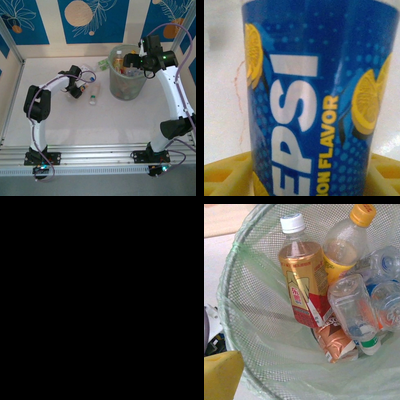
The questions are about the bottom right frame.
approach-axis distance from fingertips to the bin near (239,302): 10.1 cm
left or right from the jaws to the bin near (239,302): left
